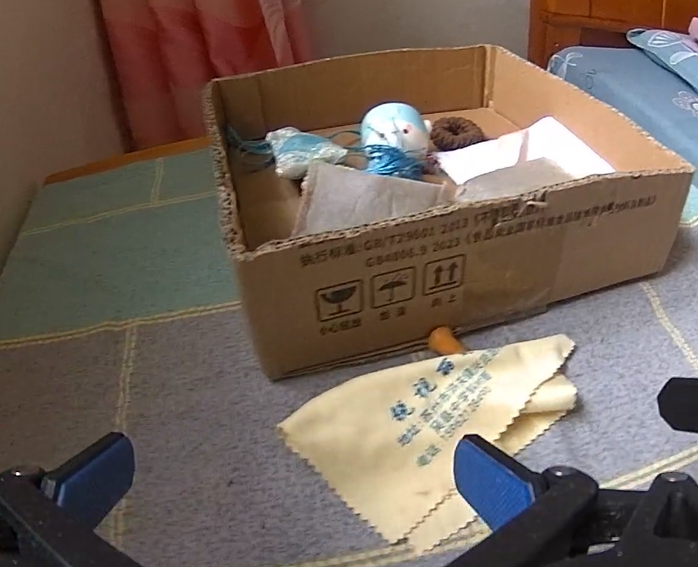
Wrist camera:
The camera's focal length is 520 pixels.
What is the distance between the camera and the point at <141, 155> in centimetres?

43.1 centimeters

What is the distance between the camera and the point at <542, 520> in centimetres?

7.3 centimeters

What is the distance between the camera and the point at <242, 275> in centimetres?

19.3 centimeters

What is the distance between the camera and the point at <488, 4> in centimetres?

115.0 centimeters

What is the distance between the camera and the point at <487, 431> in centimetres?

20.7 centimeters

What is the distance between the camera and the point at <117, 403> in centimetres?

23.2 centimeters

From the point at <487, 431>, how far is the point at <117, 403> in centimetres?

17.4 centimeters

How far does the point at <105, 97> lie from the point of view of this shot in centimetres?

68.0 centimeters

